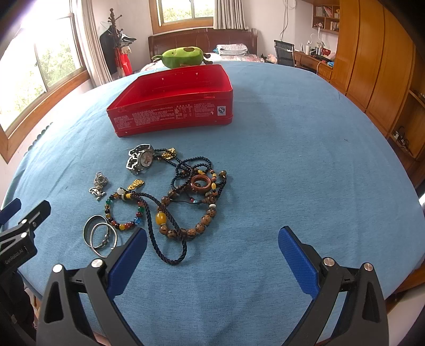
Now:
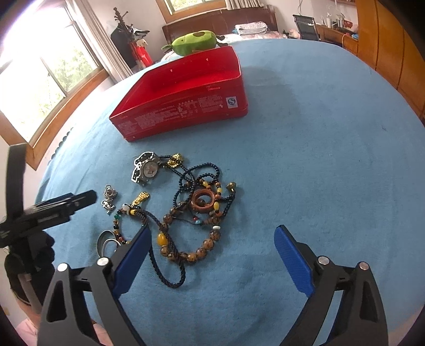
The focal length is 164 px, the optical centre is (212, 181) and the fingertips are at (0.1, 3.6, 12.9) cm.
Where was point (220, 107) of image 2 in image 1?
[211, 113]
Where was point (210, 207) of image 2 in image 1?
[208, 187]
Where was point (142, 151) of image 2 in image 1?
[136, 144]
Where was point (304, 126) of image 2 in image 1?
[279, 136]
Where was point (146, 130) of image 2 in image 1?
[140, 126]
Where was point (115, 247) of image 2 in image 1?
[106, 232]
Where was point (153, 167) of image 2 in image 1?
[149, 158]
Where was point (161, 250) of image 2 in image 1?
[161, 228]
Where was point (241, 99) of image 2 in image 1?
[229, 109]
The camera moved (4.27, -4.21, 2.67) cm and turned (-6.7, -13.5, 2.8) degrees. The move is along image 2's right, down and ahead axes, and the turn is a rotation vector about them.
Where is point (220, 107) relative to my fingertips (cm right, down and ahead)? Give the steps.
Match in image 1: (211, 113)
Lens distortion: small
With the camera's turn undone = (211, 113) rotated by (6.7, 13.5, -2.8) degrees = (247, 86)
Parallax in x = 247 - 220 = 27 px
Pixels from centre = 247 - 212 = 35 px
Depth = (focal length * move right - pixels from centre * move ahead) / parallax = (164 * 4.27 - 35 * 2.67) / 27 = (700.28 - 93.45) / 27 = 606.83 / 27 = 22.5 cm
Right of the camera ≈ 1.2 cm
Down from the camera ≈ -11.0 cm
Offset = (right, down, depth) - fingertips = (1.2, -11.0, 22.5) - (0.1, 3.6, 12.9) = (1.1, -14.6, 9.6) cm
If I closed now, would that point be between the fingertips? no
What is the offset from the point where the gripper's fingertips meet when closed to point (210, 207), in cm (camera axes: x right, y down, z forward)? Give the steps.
Match in image 1: (208, 187)
Lens distortion: small
With the camera's turn undone = (208, 187) rotated by (6.7, 13.5, -2.8) degrees = (247, 167)
Parallax in y = 167 - 207 = -40 px
Pixels from centre = 167 - 181 = -14 px
Depth = (focal length * move down - pixels from centre * move ahead) / parallax = (164 * (-4.21) - (-14) * 2.67) / (-40) = (-690.44 - (-37.38)) / (-40) = -653.06 / (-40) = 16.3 cm
Right of the camera = (x - centre x) * depth / focal length = (210 - 212) * 16.3 / 164 = -0.2 cm
Down from the camera = (y - centre y) * depth / focal length = (207 - 181) * 16.3 / 164 = 2.6 cm
Offset = (right, down, depth) - fingertips = (-0.2, 2.6, 16.3) - (0.1, 3.6, 12.9) = (-0.3, -1.0, 3.4) cm
If I closed now, would that point be between the fingertips? no
